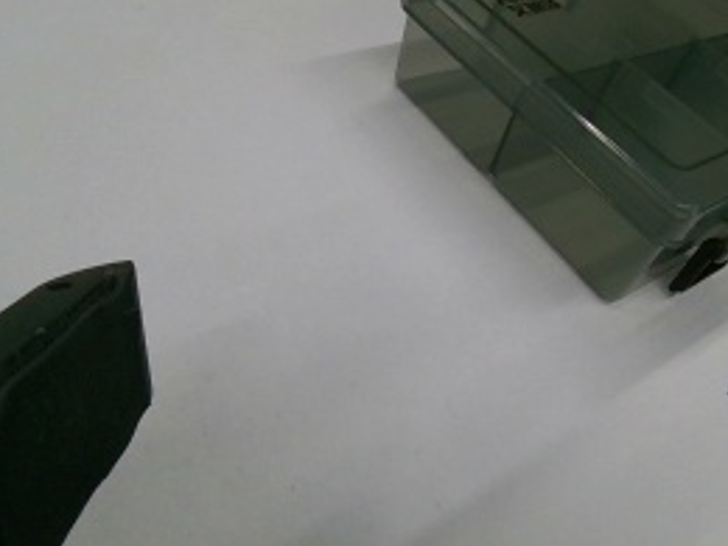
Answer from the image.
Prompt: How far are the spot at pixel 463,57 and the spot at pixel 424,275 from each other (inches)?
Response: about 3.0 inches

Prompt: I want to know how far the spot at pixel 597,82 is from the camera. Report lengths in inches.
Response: about 8.1 inches

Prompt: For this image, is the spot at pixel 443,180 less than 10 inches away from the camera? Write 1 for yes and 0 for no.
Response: 1

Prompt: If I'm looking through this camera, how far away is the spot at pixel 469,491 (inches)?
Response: about 5.8 inches

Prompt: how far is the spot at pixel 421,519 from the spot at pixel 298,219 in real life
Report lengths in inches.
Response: about 3.9 inches

